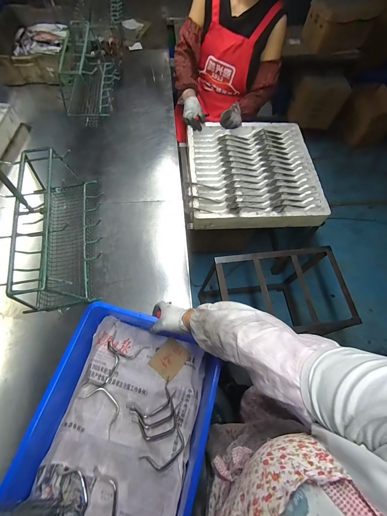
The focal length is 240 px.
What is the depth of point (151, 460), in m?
0.56
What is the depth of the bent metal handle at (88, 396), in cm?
60.8
